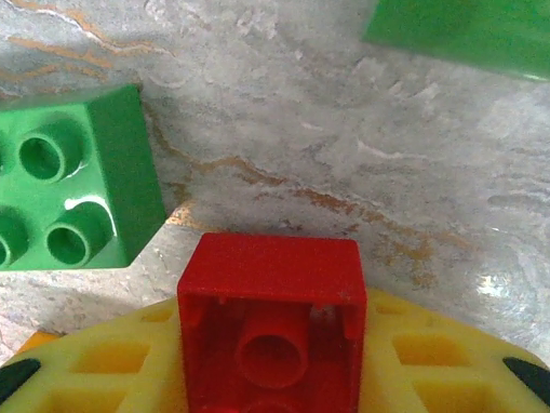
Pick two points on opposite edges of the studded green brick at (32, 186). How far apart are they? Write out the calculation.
Real size ≈ 3.0 cm
Edge pixels: (20, 109), (46, 269)
Size in the image = √((46 - 20)² + (269 - 109)²) = 162 px
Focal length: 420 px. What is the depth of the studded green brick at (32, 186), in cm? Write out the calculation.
Distance = focal length × real size / size in the image = 420 × 3.0 / 162 = 7.8 cm
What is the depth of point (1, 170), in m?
0.075
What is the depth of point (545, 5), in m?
0.050
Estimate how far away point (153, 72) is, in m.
0.085
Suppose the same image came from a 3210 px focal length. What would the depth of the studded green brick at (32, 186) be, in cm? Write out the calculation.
Distance = focal length × real size / size in the image = 3210 × 3.0 / 162 = 59.4 cm
